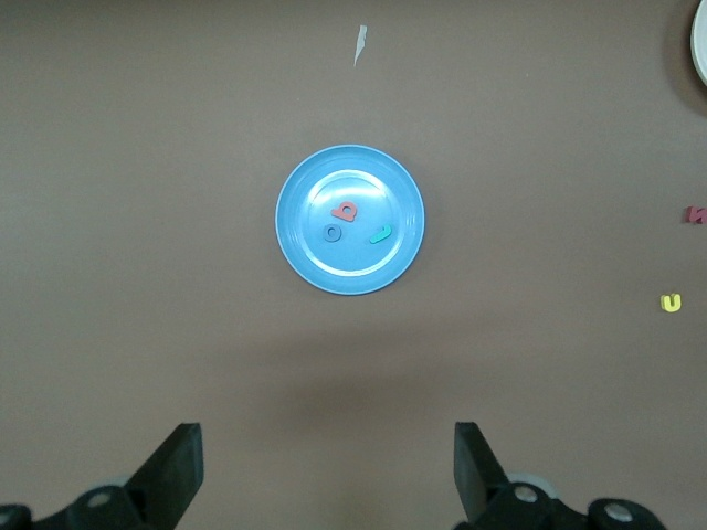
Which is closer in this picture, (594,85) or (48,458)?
(594,85)

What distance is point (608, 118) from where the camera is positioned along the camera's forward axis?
0.58 m

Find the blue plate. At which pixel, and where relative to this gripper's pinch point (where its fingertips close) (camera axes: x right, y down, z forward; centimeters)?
(314, 260), offset (-4.8, -7.6, 42.6)

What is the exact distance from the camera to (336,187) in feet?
1.91

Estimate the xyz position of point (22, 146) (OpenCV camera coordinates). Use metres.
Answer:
(-0.456, -0.169, 0.579)

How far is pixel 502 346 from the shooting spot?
0.61 meters

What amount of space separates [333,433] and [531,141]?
0.50 metres

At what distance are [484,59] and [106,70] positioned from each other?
0.51 m

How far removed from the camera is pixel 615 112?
1.907 ft

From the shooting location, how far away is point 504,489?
109 millimetres

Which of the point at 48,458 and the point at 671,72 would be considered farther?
the point at 48,458

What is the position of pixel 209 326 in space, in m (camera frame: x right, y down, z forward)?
(-0.209, 0.080, 0.604)

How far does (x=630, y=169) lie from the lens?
0.59 metres

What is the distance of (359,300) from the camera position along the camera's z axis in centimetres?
60.3

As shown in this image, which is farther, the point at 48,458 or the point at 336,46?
the point at 48,458

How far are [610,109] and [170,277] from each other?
0.65m

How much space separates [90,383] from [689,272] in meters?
0.87

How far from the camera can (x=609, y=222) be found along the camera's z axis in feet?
1.95
